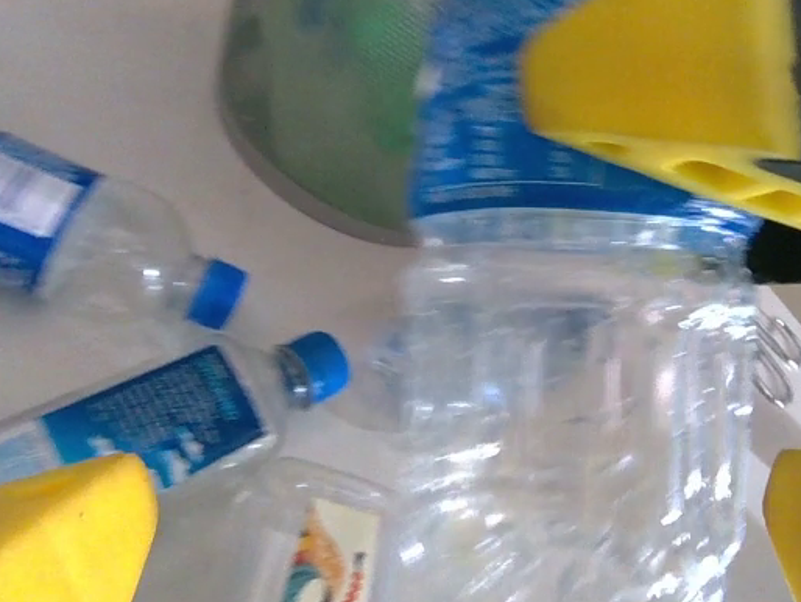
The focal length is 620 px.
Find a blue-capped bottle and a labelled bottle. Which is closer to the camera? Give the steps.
Blue-capped bottle: at (580, 297), depth ≈ 9.7 cm
Labelled bottle: at (61, 233), depth ≈ 23.1 cm
Comparison: 9.7 < 23.1
Closer to the camera: blue-capped bottle
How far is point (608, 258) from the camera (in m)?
0.097
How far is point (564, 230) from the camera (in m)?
0.096
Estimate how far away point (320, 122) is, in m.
0.321
